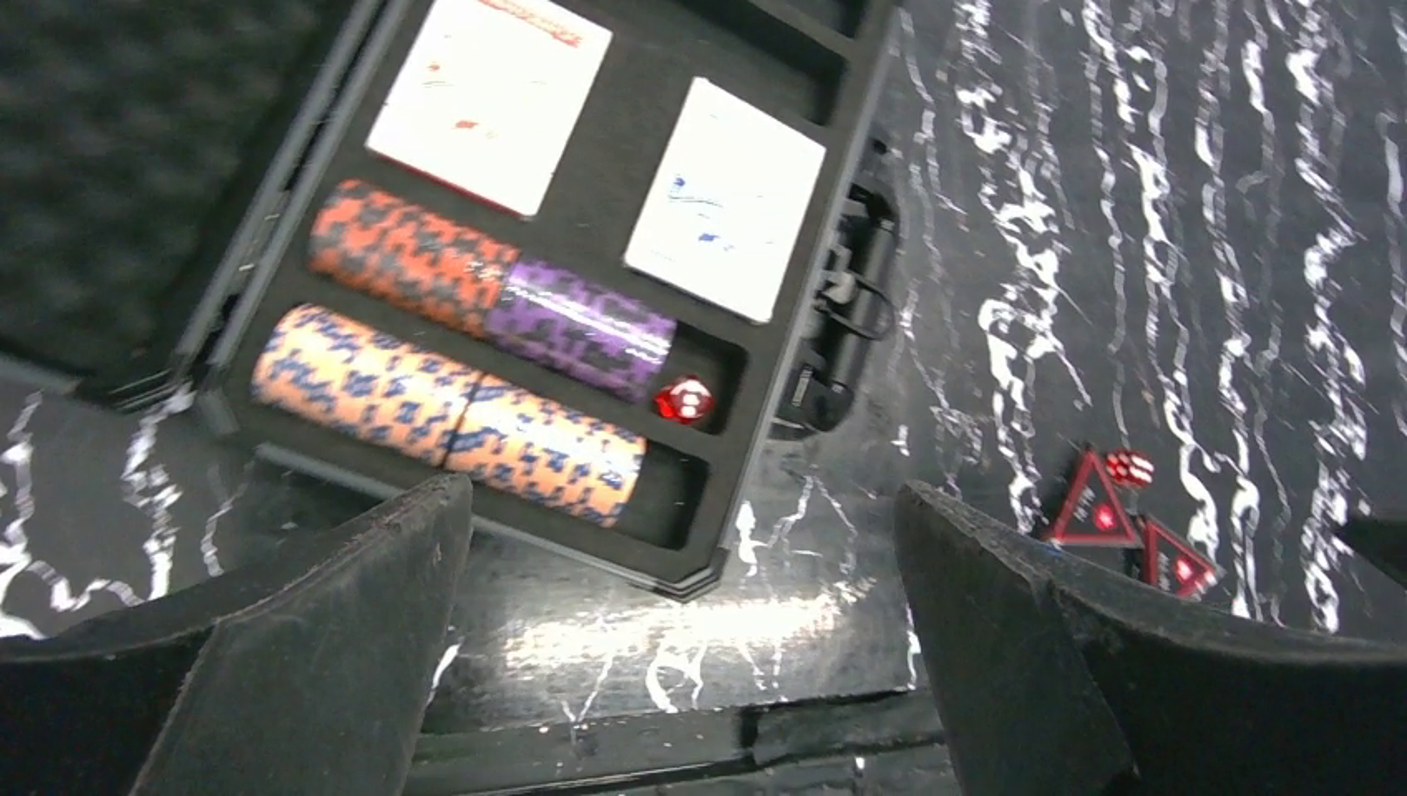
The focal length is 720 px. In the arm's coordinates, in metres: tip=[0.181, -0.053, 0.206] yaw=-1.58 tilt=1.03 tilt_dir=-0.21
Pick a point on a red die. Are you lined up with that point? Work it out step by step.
Red die: at (686, 398)
Going straight down, the gripper lands at: (577, 492)
Error right in the image: about 0.049 m
Error up in the image: about 0.039 m
Image right, in the arm's axes = (cos(yaw), sin(yaw)) = (cos(-1.58), sin(-1.58)) = (-0.009, -1.000)
Image up, in the arm's axes = (-sin(yaw), cos(yaw)) = (1.000, -0.009)
Move = error right * image right + error up * image up = 0.049 * (-0.009, -1.000) + 0.039 * (1.000, -0.009) = (0.039, -0.049) m
New position = tip + move = (0.181, -0.053) + (0.039, -0.049) = (0.220, -0.102) m
Distance to move = sqrt(0.039^2 + (-0.049)^2) = 0.063 m
Lined up (within 0.02 m)? 0.063 >= 0.02, so no
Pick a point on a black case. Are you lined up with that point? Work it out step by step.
Black case: at (188, 224)
Going straight down, the gripper lands at: (577, 492)
Error right in the image: about -0.139 m
Error up in the image: about 0.094 m
Image right, in the arm's axes = (cos(yaw), sin(yaw)) = (cos(-1.58), sin(-1.58)) = (-0.009, -1.000)
Image up, in the arm's axes = (-sin(yaw), cos(yaw)) = (1.000, -0.009)
Move = error right * image right + error up * image up = -0.139 * (-0.009, -1.000) + 0.094 * (1.000, -0.009) = (0.095, 0.138) m
New position = tip + move = (0.181, -0.053) + (0.095, 0.138) = (0.276, 0.085) m
Distance to move = sqrt(0.095^2 + 0.138^2) = 0.168 m
Lined up (within 0.02 m)? 0.168 >= 0.02, so no
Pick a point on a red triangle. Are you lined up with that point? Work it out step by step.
Red triangle: at (1092, 523)
Going straight down, the gripper lands at: (577, 492)
Error right in the image: about 0.310 m
Error up in the image: about -0.018 m
Image right, in the arm's axes = (cos(yaw), sin(yaw)) = (cos(-1.58), sin(-1.58)) = (-0.009, -1.000)
Image up, in the arm's axes = (-sin(yaw), cos(yaw)) = (1.000, -0.009)
Move = error right * image right + error up * image up = 0.310 * (-0.009, -1.000) + (-0.018) * (1.000, -0.009) = (-0.021, -0.310) m
New position = tip + move = (0.181, -0.053) + (-0.021, -0.310) = (0.160, -0.363) m
Distance to move = sqrt((-0.021)^2 + (-0.310)^2) = 0.311 m
Lined up (within 0.02 m)? 0.311 >= 0.02, so no
